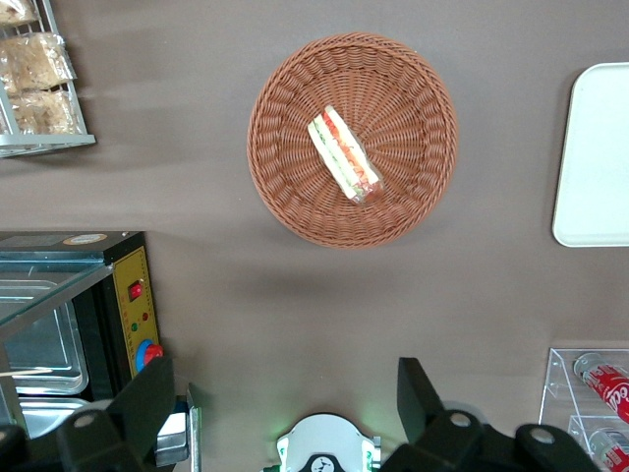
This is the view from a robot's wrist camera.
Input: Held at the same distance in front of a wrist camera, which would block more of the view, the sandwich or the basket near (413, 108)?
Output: the basket
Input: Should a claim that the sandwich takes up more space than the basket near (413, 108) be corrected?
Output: yes
